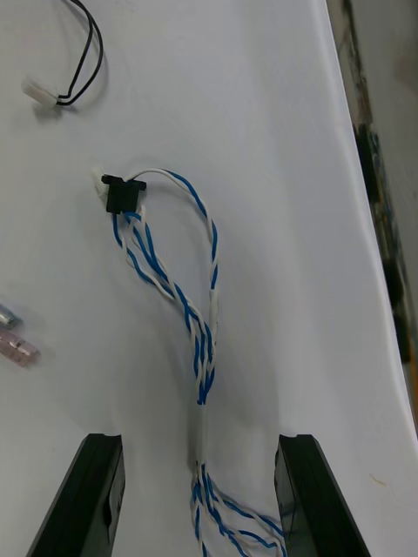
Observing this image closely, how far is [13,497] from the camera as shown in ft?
0.39

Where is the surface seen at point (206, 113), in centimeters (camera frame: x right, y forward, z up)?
(0.2, 10.1, 4.9)

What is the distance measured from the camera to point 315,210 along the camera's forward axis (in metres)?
0.11

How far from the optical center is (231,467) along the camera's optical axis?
118mm

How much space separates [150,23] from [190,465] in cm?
13.9

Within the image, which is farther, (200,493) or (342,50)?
(200,493)

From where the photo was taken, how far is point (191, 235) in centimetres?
10.6

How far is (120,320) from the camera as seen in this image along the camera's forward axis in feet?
0.36

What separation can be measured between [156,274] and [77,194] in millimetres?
34

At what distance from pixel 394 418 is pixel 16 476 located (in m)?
0.13

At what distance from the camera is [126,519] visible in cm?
12.0

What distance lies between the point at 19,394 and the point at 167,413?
0.05m

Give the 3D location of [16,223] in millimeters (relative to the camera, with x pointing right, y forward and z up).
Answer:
(-57, 105, 17)

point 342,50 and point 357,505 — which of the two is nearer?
point 342,50

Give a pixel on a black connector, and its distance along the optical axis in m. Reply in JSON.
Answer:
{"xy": [120, 193], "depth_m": 0.097}

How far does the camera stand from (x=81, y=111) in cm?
10.0

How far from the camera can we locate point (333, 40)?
9.8 centimetres
